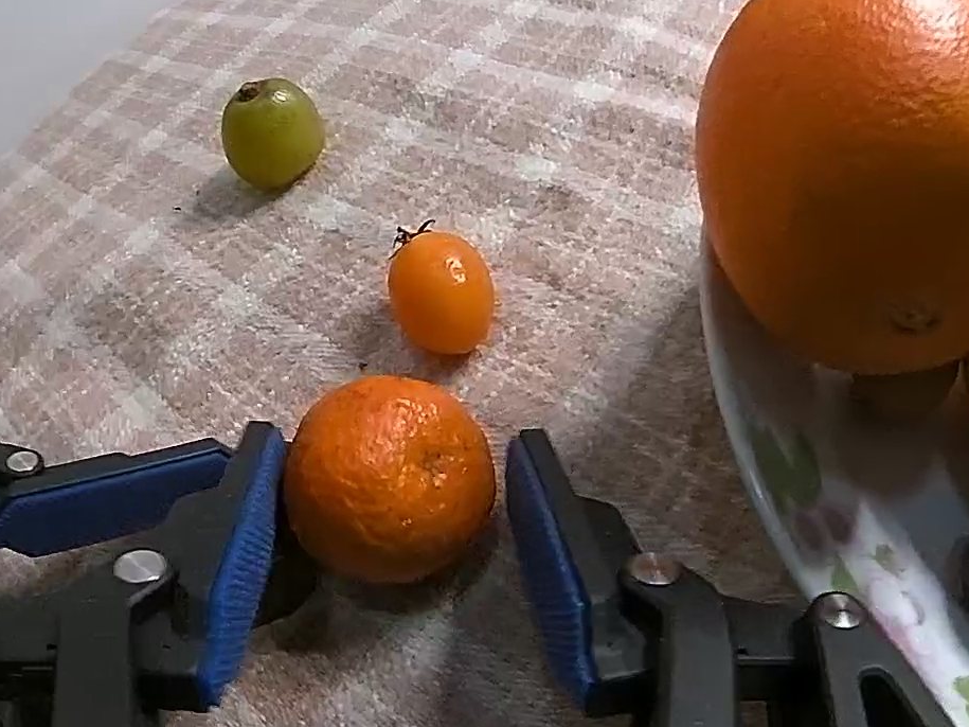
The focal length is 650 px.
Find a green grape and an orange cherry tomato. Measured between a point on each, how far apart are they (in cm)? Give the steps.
Green grape: pixel (269, 127), depth ~ 19.4 cm
Orange cherry tomato: pixel (440, 281), depth ~ 14.6 cm
Offset in the image plane ~ 6.7 cm
Depth offset = 19.4 - 14.6 = 4.8 cm
Straight-line distance = sqrt(offset in the image plane**2 + depth offset**2) = sqrt(6.7**2 + 4.8**2) = 8.2 cm
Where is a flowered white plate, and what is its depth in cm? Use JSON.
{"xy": [869, 510], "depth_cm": 8.8}
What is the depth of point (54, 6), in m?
0.30
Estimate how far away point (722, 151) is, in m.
0.09
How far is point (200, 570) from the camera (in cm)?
7.8
